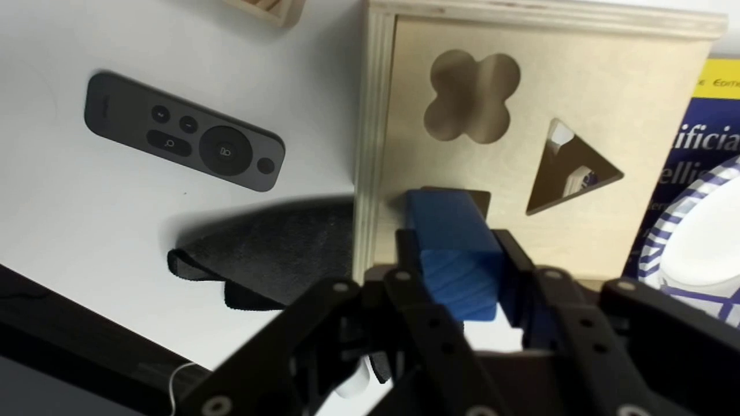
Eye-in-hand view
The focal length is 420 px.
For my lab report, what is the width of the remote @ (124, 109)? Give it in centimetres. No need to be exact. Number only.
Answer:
5
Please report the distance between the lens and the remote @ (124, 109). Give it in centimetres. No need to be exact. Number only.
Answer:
30
